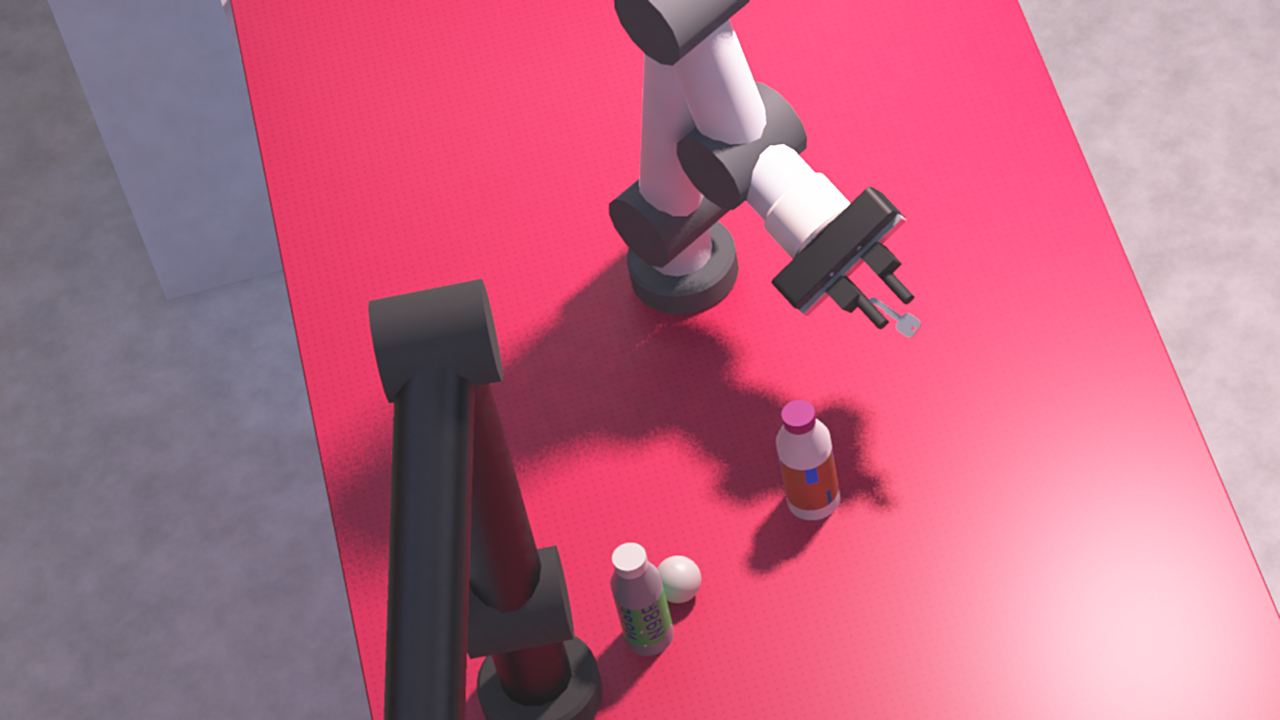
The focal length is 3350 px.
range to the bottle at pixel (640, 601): 297 cm
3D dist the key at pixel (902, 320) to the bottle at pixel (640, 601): 35 cm
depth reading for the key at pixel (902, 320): 302 cm
